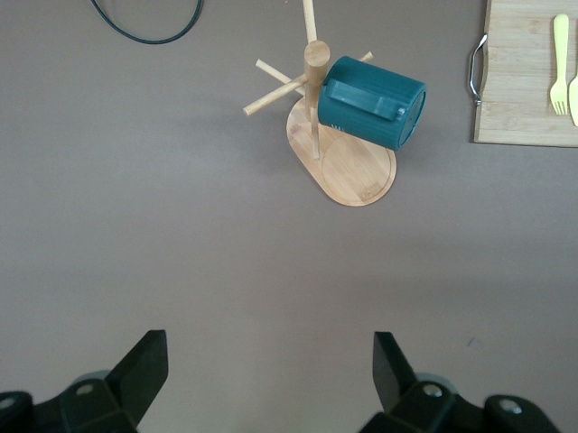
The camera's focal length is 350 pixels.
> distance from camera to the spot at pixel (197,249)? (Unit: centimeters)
64.0 centimeters
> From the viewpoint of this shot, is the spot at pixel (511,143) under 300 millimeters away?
no
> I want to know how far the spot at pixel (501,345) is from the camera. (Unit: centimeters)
63.3 centimeters
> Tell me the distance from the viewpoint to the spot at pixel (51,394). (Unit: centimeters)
67.9 centimeters
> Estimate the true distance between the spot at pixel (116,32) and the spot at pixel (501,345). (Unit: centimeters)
89.2 centimeters
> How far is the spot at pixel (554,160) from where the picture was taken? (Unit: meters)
0.600 meters
